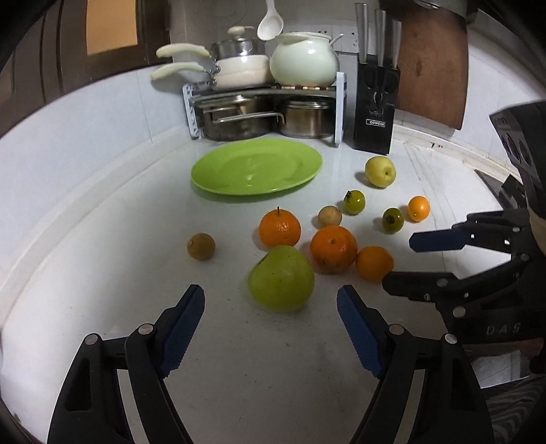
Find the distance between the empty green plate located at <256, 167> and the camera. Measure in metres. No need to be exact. ~0.35 metres
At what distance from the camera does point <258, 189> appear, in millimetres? ~278 millimetres
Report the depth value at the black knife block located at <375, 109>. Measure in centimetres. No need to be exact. ~34 centimetres
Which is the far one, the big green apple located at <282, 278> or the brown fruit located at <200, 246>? the brown fruit
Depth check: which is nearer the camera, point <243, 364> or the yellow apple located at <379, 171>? point <243, 364>
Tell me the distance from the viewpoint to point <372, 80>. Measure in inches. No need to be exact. ~12 inches
